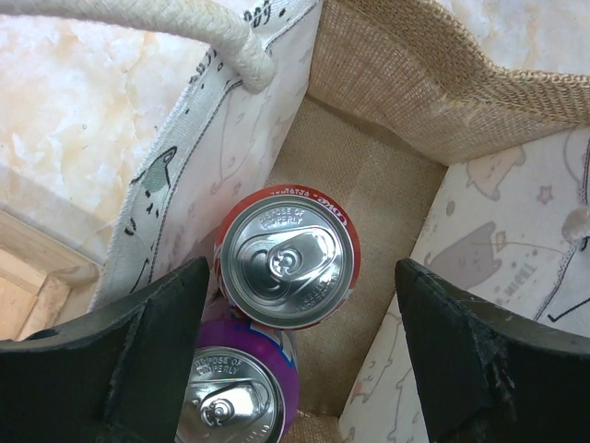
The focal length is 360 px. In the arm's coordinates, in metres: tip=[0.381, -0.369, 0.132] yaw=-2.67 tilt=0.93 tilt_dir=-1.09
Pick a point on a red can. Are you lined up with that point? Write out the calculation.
Red can: pixel (288, 242)
Where the gripper would land, going straight down: (301, 268)
Error right in the image ≈ -0.005 m
Error up in the image ≈ 0.010 m
Image right, in the arm's axes = (cos(yaw), sin(yaw)) = (cos(-2.67), sin(-2.67)) = (-0.891, -0.454)
Image up, in the arm's axes = (-sin(yaw), cos(yaw)) = (0.454, -0.891)
Move = error right × image right + error up × image up = -0.005 × (-0.891, -0.454) + 0.010 × (0.454, -0.891) = (0.009, -0.007) m
Target = tip + move = (0.381, -0.369) + (0.009, -0.007) = (0.390, -0.376) m
Distance to move = √(0.009² + (-0.007)²) = 0.011 m
Lined up (within 0.02 m)? 0.011 < 0.02, so yes
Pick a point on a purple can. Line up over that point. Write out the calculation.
Purple can: pixel (235, 401)
Where the gripper would land, going straight down: (301, 268)
Error right in the image ≈ -0.026 m
Error up in the image ≈ -0.053 m
Image right, in the arm's axes = (cos(yaw), sin(yaw)) = (cos(-2.67), sin(-2.67)) = (-0.891, -0.454)
Image up, in the arm's axes = (-sin(yaw), cos(yaw)) = (0.454, -0.891)
Move = error right × image right + error up × image up = -0.026 × (-0.891, -0.454) + (-0.053) × (0.454, -0.891) = (-0.001, 0.059) m
Target = tip + move = (0.381, -0.369) + (-0.001, 0.059) = (0.380, -0.310) m
Distance to move = √((-0.001)² + 0.059²) = 0.059 m
Lined up already (within 0.02 m)? 0.059 ≥ 0.02, so no
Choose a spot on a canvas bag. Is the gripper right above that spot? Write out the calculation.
Canvas bag: pixel (479, 221)
Where the gripper would land, going straight down: (301, 268)
Error right in the image ≈ 0.093 m
Error up in the image ≈ 0.020 m
Image right, in the arm's axes = (cos(yaw), sin(yaw)) = (cos(-2.67), sin(-2.67)) = (-0.891, -0.454)
Image up, in the arm's axes = (-sin(yaw), cos(yaw)) = (0.454, -0.891)
Move = error right × image right + error up × image up = 0.093 × (-0.891, -0.454) + 0.020 × (0.454, -0.891) = (-0.074, -0.060) m
Target = tip + move = (0.381, -0.369) + (-0.074, -0.060) = (0.307, -0.429) m
Distance to move = √((-0.074)² + (-0.060)²) = 0.095 m
Lined up (within 0.02 m)? 0.095 ≥ 0.02, so no
